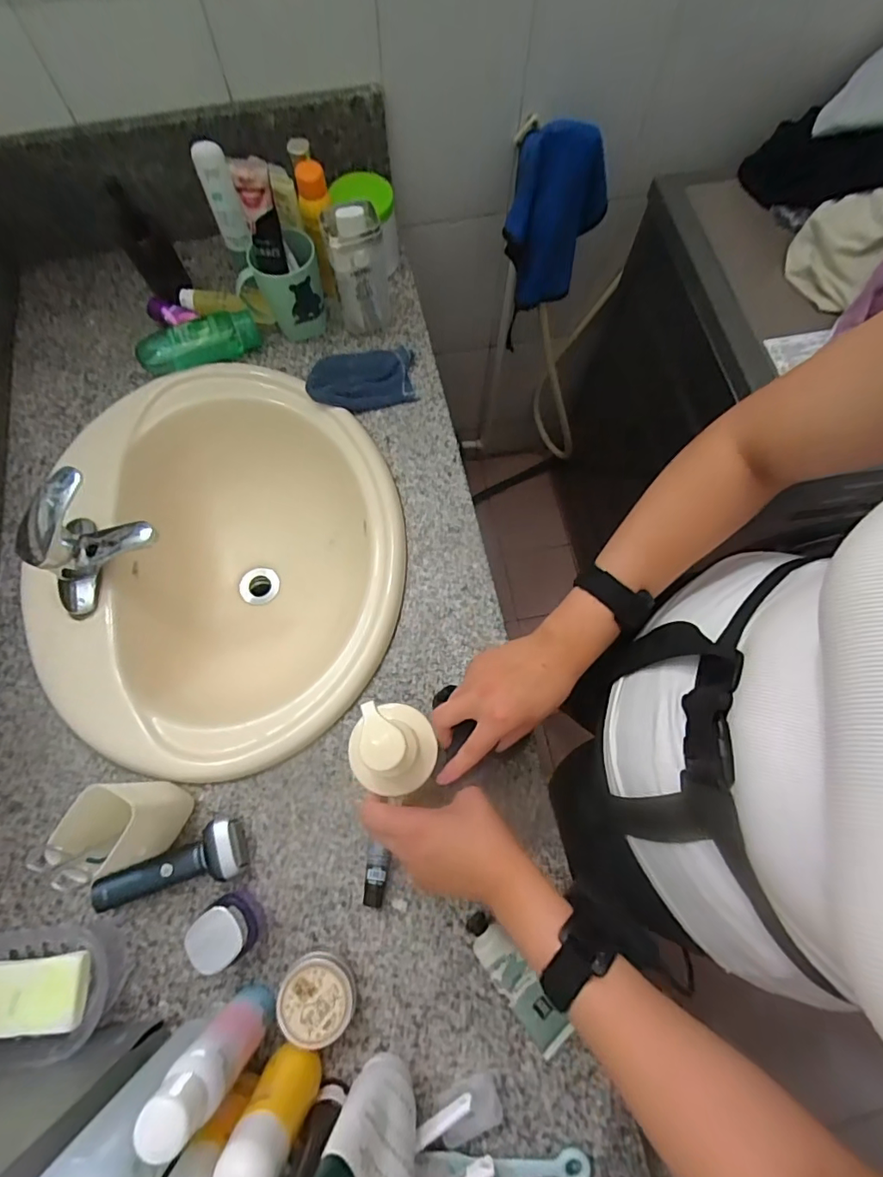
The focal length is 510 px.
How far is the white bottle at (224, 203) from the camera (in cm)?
65.0
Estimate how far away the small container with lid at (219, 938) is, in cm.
48.3
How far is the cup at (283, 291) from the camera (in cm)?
69.0
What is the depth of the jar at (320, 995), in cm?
48.0
